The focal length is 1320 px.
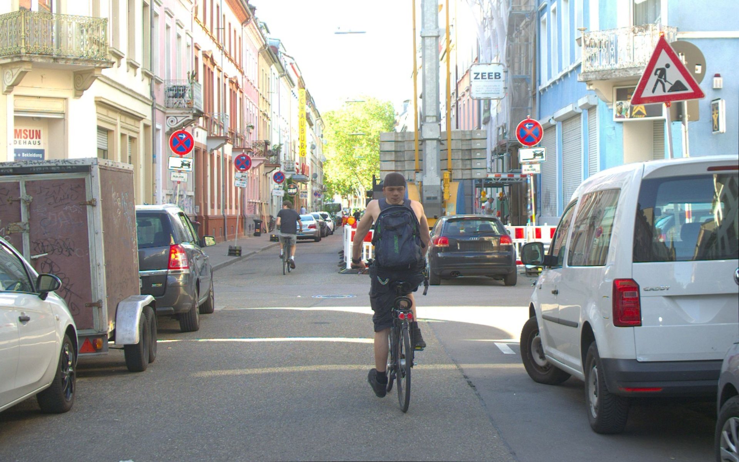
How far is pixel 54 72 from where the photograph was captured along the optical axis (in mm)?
29234

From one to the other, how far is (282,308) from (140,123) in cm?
1708

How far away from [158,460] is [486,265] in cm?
1824

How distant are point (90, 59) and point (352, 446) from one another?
70.7 feet

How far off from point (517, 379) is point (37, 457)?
4.93 meters

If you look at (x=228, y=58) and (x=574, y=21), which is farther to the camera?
(x=228, y=58)

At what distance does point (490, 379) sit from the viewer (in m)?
11.9

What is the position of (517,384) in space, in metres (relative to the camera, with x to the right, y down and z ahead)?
(1.33, 1.38, 11.58)

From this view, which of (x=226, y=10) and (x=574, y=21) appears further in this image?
(x=226, y=10)

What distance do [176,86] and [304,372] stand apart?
31.2 m

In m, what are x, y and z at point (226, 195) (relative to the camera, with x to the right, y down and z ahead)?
(-6.05, -1.33, 56.65)

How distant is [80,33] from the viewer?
29694 millimetres

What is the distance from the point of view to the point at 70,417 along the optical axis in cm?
979

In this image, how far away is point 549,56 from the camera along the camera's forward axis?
135ft

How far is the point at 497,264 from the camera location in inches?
1017

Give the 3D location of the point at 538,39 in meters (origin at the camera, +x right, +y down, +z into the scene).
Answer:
(5.32, -5.75, 40.89)

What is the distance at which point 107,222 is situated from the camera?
11.6 metres

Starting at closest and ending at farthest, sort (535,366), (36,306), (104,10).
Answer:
(36,306) → (535,366) → (104,10)

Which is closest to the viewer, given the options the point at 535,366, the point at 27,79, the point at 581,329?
the point at 581,329

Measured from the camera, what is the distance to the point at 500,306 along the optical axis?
65.6 feet

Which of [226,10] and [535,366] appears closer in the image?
[535,366]

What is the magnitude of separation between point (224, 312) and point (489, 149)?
2105 cm

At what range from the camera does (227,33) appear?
5768 centimetres
